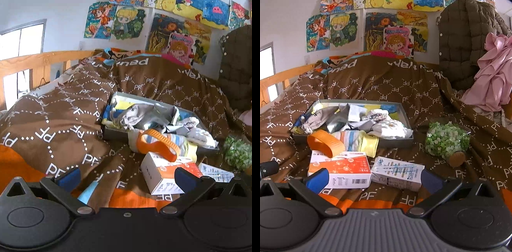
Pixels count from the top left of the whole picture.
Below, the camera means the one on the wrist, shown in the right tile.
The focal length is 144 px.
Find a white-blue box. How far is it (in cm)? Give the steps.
Location: (397, 172)
Edge pixels: (394, 187), (399, 160)
Size in pixels = √((399 − 394)² + (187 − 160)²) = 27 px
Actual size ≈ 6.1 cm
Depth = focal length × actual size ÷ size in pixels = 144 × 6.1 ÷ 27 = 32.5 cm
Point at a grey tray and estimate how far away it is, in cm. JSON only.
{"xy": [392, 142], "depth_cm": 38.1}
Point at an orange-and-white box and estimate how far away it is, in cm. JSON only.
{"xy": [339, 171], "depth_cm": 27.3}
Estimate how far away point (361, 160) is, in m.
0.314
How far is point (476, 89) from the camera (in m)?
0.466
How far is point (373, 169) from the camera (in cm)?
30.8
